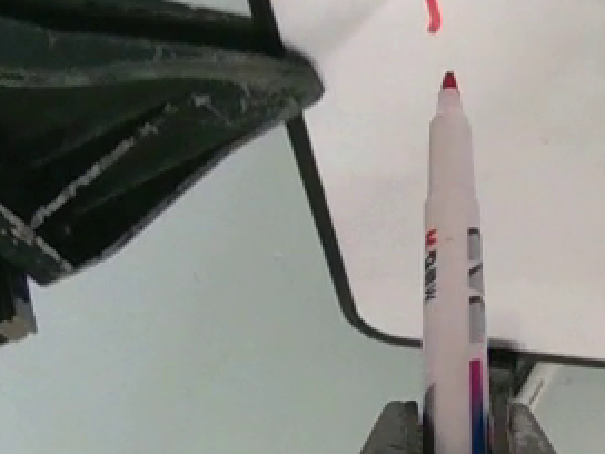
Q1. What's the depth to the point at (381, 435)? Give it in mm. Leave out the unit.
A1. 124

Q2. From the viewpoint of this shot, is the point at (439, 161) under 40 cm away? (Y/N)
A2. Y

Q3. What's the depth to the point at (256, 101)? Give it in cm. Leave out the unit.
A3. 25.4

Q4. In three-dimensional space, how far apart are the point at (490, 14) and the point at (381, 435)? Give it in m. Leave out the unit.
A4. 0.137

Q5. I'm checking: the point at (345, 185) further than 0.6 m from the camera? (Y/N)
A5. N

